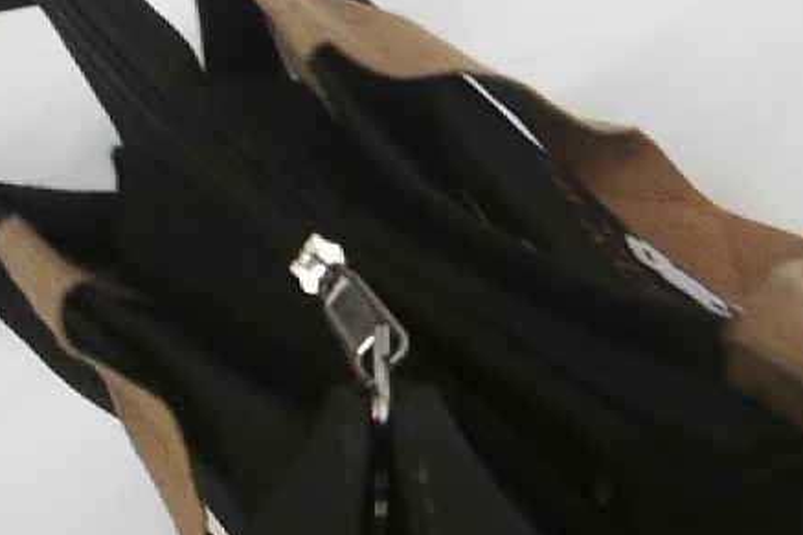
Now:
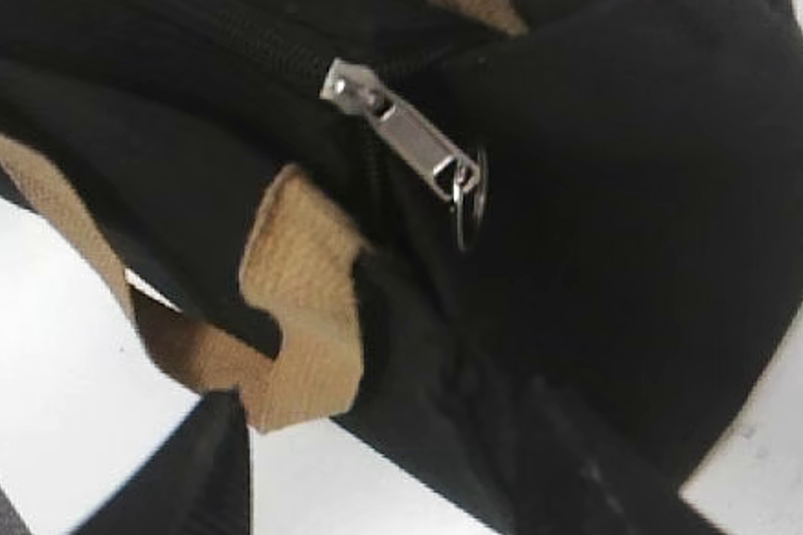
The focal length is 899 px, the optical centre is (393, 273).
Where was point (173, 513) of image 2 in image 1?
on the gripper
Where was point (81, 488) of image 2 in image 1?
out of view
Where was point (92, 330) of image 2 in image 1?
[115, 529]
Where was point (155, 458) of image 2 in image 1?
on the gripper
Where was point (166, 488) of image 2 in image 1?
on the gripper
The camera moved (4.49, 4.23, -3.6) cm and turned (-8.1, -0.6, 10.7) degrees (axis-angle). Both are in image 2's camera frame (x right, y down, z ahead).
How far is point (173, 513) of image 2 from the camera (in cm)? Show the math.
Match in image 1: it moves with the camera, so can't triangulate
Depth: about 8.6 cm
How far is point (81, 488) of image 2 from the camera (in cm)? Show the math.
Match in image 1: out of view, so can't triangulate
Depth: about 39.2 cm
